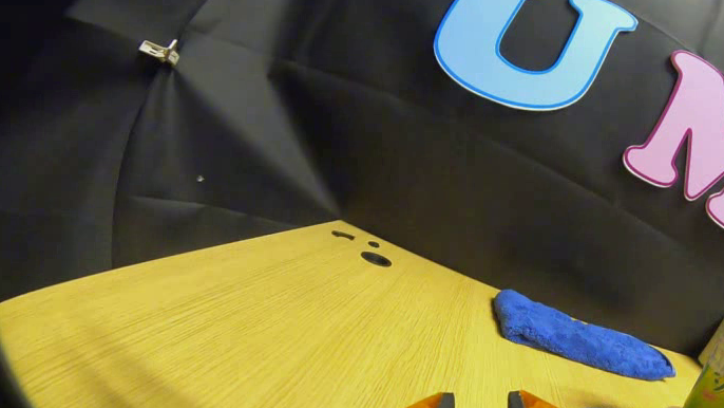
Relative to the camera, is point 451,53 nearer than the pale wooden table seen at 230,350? No
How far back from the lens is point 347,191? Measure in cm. 66.6
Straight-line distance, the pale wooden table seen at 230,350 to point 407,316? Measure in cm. 22.6
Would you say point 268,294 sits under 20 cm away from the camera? No
